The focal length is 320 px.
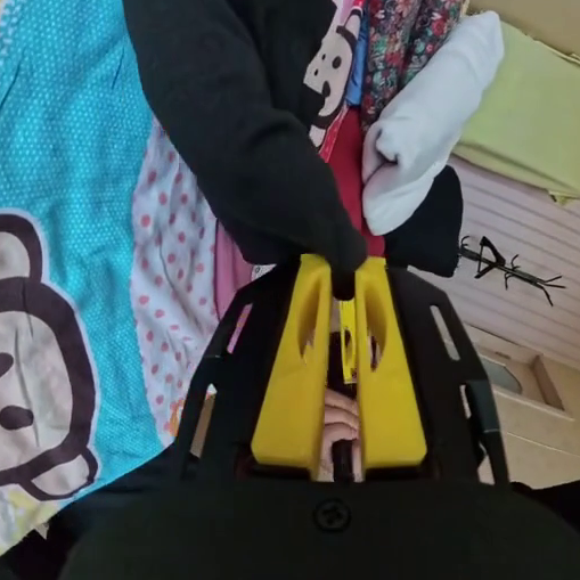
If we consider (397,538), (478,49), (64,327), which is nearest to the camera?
(397,538)

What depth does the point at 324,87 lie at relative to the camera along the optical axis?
38.7 cm

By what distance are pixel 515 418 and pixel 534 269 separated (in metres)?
1.319

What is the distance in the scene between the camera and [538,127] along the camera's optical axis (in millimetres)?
1493

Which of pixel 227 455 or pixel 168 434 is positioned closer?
pixel 227 455

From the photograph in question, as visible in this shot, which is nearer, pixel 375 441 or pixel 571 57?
pixel 375 441

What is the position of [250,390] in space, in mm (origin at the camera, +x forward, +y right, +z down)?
(78, -10, 25)

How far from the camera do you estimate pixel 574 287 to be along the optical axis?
6.667 ft

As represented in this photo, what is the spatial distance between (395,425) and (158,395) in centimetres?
28.2

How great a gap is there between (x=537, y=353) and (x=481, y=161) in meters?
1.844

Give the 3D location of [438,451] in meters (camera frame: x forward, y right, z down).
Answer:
(0.060, 0.030, 0.036)

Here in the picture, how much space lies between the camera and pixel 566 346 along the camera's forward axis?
2.219m

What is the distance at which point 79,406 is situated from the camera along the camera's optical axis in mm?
216

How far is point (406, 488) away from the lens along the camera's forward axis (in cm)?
5.0

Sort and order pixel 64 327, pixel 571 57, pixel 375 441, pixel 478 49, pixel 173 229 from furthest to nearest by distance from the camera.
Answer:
pixel 571 57
pixel 478 49
pixel 173 229
pixel 64 327
pixel 375 441

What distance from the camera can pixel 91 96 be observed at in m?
0.145

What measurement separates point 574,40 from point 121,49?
8.075ft

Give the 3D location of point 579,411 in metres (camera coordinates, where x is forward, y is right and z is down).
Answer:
(1.680, 2.105, 0.984)

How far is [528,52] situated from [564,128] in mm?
564

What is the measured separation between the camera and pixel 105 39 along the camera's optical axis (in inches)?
5.08

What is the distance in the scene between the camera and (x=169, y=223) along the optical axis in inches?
9.96

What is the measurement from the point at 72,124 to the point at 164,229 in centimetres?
11.6

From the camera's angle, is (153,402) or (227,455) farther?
(153,402)
